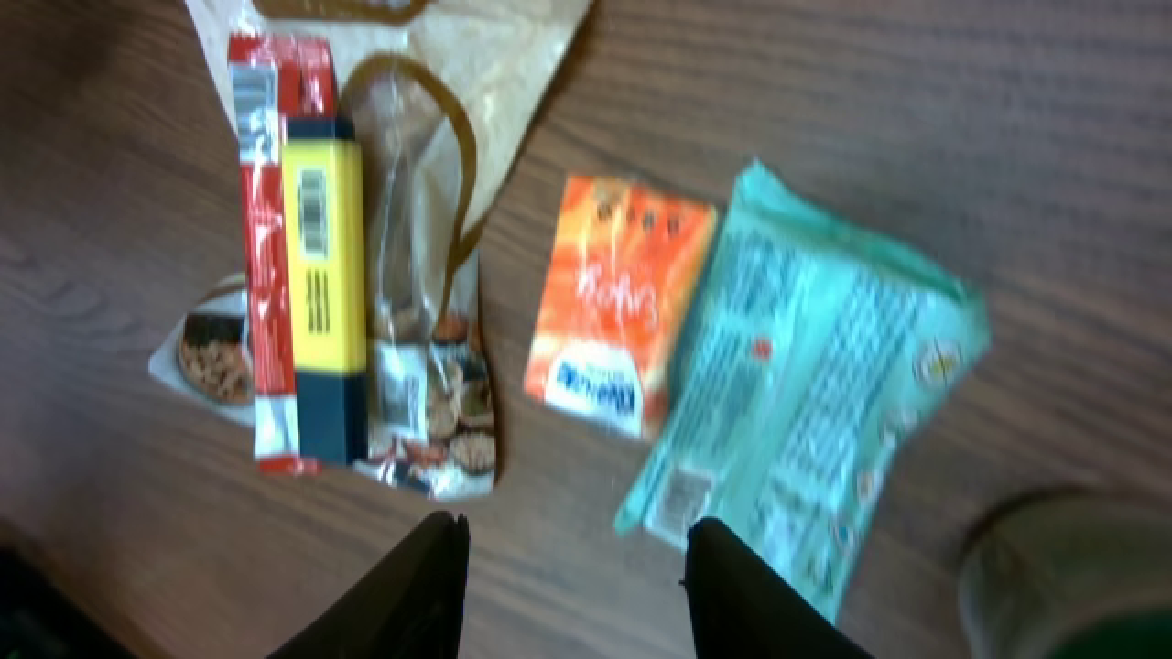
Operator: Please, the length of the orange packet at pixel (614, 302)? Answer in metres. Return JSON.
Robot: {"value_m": 0.076}
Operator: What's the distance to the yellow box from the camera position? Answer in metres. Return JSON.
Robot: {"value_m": 0.194}
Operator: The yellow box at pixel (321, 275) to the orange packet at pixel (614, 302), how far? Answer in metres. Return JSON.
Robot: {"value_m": 0.096}
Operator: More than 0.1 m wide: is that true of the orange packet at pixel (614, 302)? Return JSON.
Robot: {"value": false}
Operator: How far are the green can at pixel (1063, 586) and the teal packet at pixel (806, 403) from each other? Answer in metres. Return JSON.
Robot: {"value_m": 0.068}
